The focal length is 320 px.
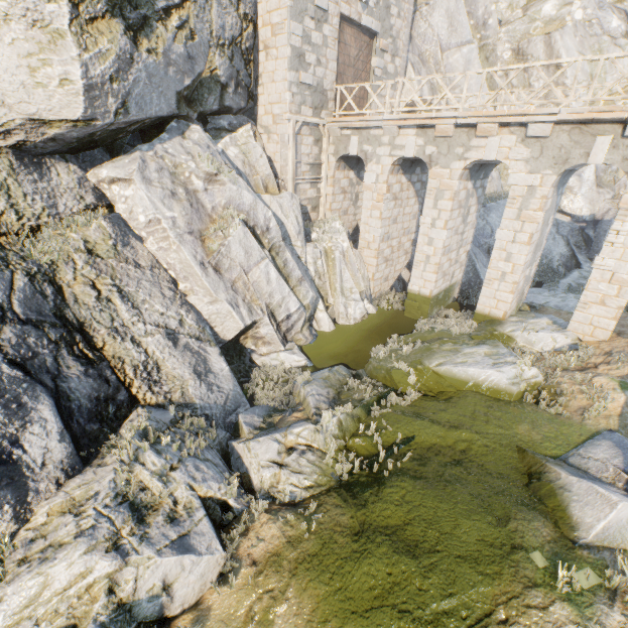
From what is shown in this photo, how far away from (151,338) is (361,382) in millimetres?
6554

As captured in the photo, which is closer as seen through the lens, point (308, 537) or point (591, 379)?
point (308, 537)

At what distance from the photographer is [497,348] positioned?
10618 millimetres

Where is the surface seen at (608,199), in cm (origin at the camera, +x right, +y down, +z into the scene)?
(1905, -744, 2092)

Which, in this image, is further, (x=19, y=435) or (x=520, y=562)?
(x=19, y=435)

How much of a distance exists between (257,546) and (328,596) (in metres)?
1.60

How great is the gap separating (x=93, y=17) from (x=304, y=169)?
883cm

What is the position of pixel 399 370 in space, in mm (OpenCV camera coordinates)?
(2610, 1718, 9830)

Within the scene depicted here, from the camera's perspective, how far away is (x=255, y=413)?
934cm

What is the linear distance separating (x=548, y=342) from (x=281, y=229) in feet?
35.2

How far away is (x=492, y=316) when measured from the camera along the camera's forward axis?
12.9 metres

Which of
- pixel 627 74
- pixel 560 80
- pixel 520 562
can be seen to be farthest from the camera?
pixel 560 80

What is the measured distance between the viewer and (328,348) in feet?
42.8

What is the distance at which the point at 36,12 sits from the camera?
6996mm

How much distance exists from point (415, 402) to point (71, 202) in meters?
10.8

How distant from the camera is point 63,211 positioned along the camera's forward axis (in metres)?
8.24

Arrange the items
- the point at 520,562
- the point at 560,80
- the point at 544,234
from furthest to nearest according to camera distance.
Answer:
the point at 560,80 → the point at 544,234 → the point at 520,562

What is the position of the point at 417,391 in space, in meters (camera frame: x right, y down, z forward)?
(3.03, 2.26, 9.41)

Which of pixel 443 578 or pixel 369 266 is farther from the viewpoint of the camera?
pixel 369 266

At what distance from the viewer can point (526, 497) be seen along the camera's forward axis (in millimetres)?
6166

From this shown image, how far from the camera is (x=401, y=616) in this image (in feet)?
15.5

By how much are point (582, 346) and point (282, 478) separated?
1028cm

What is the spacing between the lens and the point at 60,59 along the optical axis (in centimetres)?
739
